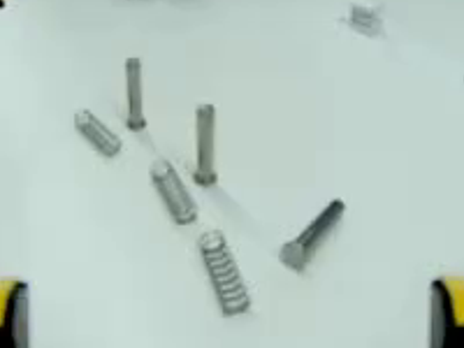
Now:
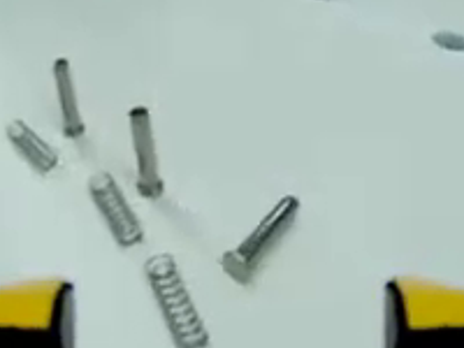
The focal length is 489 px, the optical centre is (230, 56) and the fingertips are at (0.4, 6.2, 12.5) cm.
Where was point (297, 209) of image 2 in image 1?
[343, 212]
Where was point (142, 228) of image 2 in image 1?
[197, 210]
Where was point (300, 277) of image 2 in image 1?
[346, 272]
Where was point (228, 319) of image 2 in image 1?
[276, 299]
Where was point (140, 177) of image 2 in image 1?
[197, 169]
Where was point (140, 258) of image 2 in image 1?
[193, 235]
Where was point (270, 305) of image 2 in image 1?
[317, 293]
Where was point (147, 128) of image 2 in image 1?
[211, 125]
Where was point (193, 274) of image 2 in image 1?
[242, 253]
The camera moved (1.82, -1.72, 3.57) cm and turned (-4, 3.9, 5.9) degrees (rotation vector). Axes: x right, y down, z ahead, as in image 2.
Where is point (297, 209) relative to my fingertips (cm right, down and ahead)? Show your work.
In image 1: (343, 212)
Lens distortion: large, but it has little effect on this depth
With the camera's turn undone = (343, 212) rotated by (4, -3.9, -5.9) degrees = (320, 163)
Parallax in y = 163 - 209 = -46 px
Pixels from centre = 163 - 56 = 107 px
Depth = (focal length * move down - pixels from centre * move ahead) / parallax = (489 * (-1.72) - 107 * 3.57) / (-46) = (-841.08 - 381.99) / (-46) = -1223.07 / (-46) = 26.6 cm
Right of the camera ≈ 3.8 cm
Down from the camera ≈ 8.6 cm
Offset = (right, down, depth) - fingertips = (3.8, 8.6, 26.6) - (0.4, 6.2, 12.5) = (3.4, 2.4, 14.1) cm
Between the fingers? no
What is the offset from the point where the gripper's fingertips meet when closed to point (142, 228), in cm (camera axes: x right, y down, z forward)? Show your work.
In image 1: (197, 210)
Lens distortion: large, but it has little effect on this depth
With the camera's turn undone = (197, 210) rotated by (4, -3.9, -5.9) degrees = (178, 178)
Parallax in y = 178 - 228 = -50 px
Pixels from centre = 178 - 56 = 122 px
Depth = (focal length * move down - pixels from centre * move ahead) / parallax = (489 * (-1.72) - 122 * 3.57) / (-50) = (-841.08 - 435.54) / (-50) = -1276.62 / (-50) = 25.5 cm
Right of the camera ≈ -4.9 cm
Down from the camera ≈ 9.5 cm
Offset = (right, down, depth) - fingertips = (-4.9, 9.5, 25.5) - (0.4, 6.2, 12.5) = (-5.3, 3.3, 13.0) cm
Between the fingers? no
